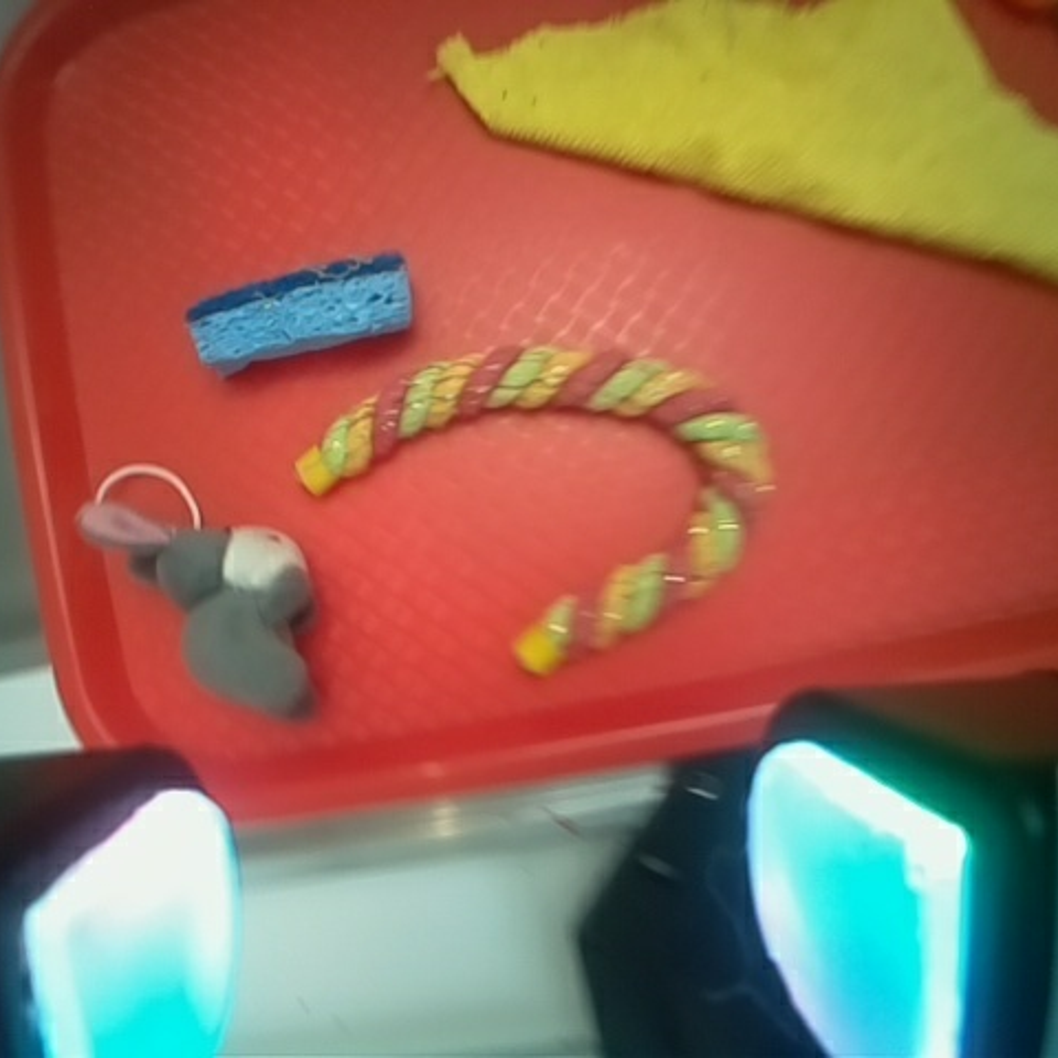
Question: Would turning the camera left reduce the error in centring the blue rectangular sponge?
Answer: Yes.

Question: Moving sideways, through which edge could the yellow knitted cloth @ (849, 111) leave the frame only after the longer trip: left or right?
Answer: Left.

